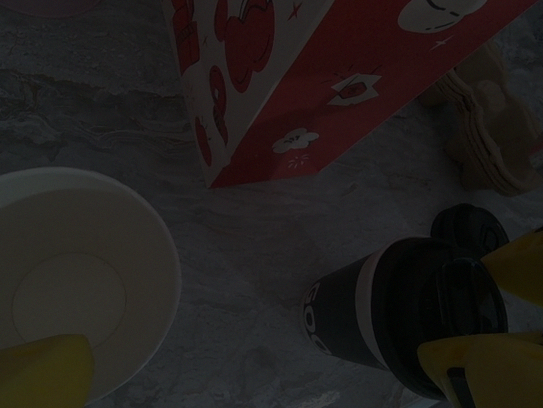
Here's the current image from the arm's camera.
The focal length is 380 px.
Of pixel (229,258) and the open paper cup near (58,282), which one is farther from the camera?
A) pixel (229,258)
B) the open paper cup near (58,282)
A)
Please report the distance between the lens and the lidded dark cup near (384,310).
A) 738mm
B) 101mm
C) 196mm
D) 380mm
C)
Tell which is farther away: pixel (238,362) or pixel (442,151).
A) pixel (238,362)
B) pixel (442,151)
B)
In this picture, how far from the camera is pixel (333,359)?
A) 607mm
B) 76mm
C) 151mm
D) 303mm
D)
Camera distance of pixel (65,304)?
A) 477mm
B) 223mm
B)
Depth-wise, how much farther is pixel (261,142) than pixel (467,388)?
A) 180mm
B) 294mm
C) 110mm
C)
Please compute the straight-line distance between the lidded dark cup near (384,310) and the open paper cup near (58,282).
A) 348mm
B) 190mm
B)
